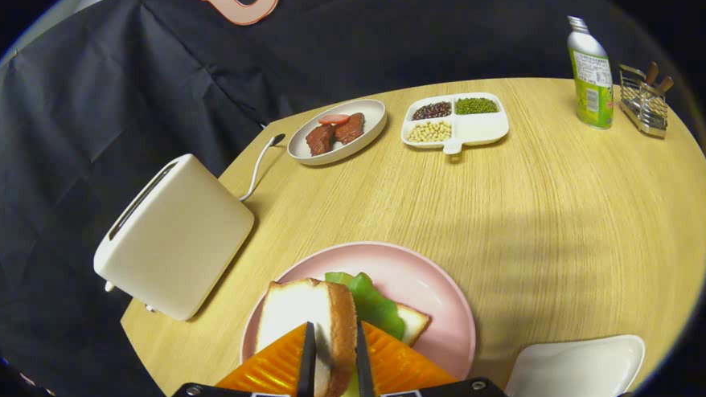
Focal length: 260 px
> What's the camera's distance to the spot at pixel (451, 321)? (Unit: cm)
Roughly 16.9 cm
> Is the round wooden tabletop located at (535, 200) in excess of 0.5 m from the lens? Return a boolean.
False
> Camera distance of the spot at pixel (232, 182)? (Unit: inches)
Roughly 22.7 in
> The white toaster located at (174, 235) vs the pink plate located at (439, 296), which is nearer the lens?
The pink plate
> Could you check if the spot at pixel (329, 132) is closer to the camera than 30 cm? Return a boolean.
False
